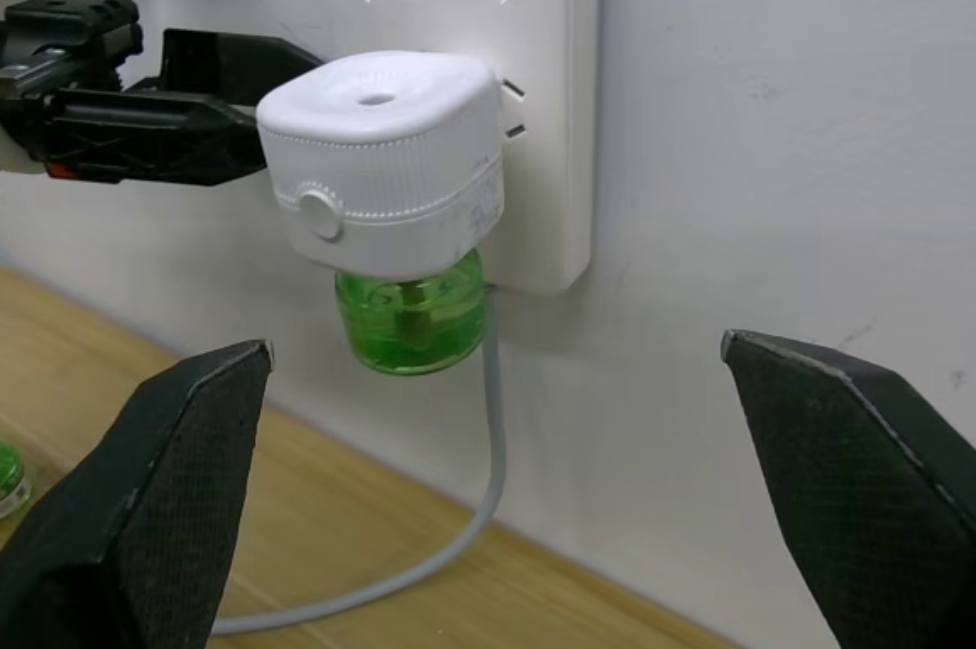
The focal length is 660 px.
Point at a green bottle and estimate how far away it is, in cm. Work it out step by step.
Position in the image: (411, 327)
Endpoints: (348, 330), (484, 306)
Span in pixels = √((484 − 348)² + (330 − 306)²) = 138 px
Physical span ≈ 4.2 cm
Depth = focal length × physical span ÷ span in pixels = 660 × 4.2 ÷ 138 = 20.1 cm
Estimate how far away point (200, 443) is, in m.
0.076
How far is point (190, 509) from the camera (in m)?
0.072
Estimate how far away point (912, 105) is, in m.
0.171
